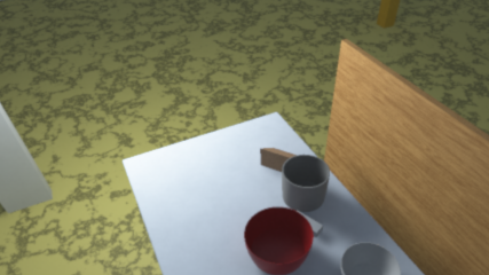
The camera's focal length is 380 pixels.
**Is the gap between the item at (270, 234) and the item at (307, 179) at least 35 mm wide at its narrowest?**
Yep.

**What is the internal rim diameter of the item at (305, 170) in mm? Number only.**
115

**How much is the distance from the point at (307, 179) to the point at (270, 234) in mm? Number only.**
210

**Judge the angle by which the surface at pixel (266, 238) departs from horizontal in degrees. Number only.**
2

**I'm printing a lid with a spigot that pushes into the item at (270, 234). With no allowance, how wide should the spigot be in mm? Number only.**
155

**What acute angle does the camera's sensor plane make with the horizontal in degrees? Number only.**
50

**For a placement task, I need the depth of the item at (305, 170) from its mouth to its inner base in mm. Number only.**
92

